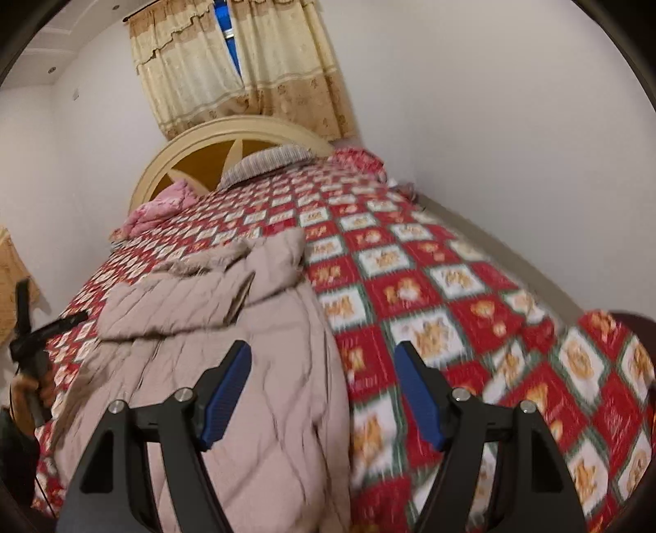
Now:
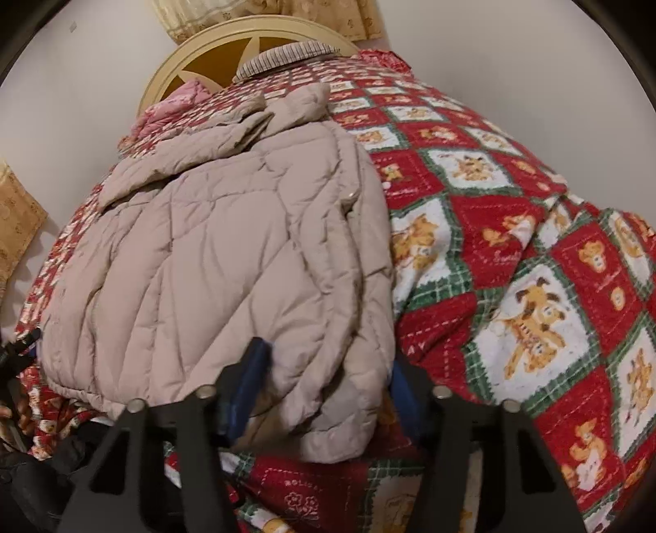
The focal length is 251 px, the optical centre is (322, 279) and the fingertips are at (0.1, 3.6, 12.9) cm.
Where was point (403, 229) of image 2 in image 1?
[361, 425]
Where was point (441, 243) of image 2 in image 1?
[389, 438]
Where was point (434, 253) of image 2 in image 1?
[383, 446]
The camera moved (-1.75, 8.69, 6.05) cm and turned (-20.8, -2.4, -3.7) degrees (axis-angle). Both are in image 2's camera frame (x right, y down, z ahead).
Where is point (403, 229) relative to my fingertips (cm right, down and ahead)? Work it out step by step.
In image 1: (361, 425)
Lens distortion: too large to triangulate
Depth ≈ 15.5 cm
Right of the camera ≈ 5.3 cm
Down from the camera ≈ -3.3 cm
Offset = (right, down, depth) - fingertips = (5.3, -3.3, 15.5) - (0.1, 3.6, 12.9) = (5.2, -6.9, 2.6) cm
Would closing now pinch that exact spot? no
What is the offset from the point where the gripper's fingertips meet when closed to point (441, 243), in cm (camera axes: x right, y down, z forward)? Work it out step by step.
In image 1: (389, 438)
Lens distortion: too large to triangulate
Depth ≈ 14.2 cm
Right of the camera ≈ 7.4 cm
Down from the camera ≈ -2.3 cm
Offset = (right, down, depth) - fingertips = (7.4, -2.3, 14.2) - (0.1, 3.6, 12.9) = (7.3, -5.9, 1.3) cm
Would closing now pinch that exact spot? no
